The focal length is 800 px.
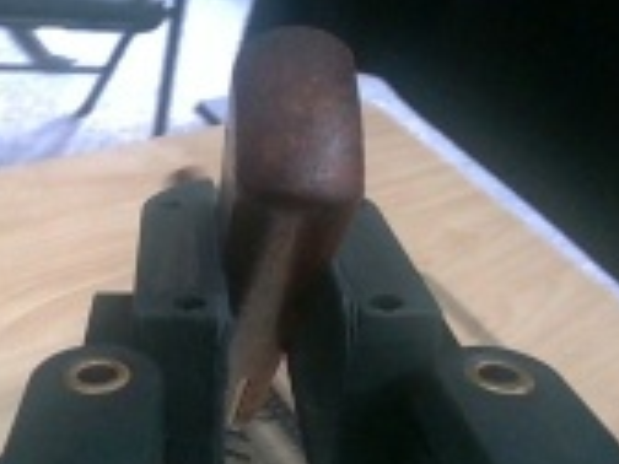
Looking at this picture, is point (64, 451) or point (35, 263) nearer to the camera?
point (64, 451)

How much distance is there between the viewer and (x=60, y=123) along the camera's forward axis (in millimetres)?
1556

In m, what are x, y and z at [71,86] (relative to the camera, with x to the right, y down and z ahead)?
(-0.512, -0.314, 1.664)

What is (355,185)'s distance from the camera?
3.16 inches

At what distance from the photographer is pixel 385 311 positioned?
79 mm

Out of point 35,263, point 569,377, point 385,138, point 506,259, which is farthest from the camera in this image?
point 385,138

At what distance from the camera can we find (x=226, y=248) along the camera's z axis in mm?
87

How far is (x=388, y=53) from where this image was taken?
1.772 m

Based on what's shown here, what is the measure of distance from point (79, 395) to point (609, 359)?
0.577 meters

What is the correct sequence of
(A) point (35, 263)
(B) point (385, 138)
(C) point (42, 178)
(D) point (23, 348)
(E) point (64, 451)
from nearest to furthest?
(E) point (64, 451)
(D) point (23, 348)
(A) point (35, 263)
(C) point (42, 178)
(B) point (385, 138)

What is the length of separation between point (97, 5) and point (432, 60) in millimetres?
815

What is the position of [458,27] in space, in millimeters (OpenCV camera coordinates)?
(290, -411, 1670)

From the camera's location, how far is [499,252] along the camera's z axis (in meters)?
0.647

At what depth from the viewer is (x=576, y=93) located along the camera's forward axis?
149.0cm

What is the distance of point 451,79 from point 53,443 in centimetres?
169.6

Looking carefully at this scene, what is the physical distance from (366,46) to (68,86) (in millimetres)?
643

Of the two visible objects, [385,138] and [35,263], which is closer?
[35,263]

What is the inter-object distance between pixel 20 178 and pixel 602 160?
1.176 metres

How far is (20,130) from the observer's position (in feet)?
4.901

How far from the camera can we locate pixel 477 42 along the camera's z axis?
1.636 m

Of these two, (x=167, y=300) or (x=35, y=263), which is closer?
(x=167, y=300)

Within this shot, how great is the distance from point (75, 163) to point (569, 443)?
0.520 m

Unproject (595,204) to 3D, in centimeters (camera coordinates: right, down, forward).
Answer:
(48.6, -4.9, 148.8)
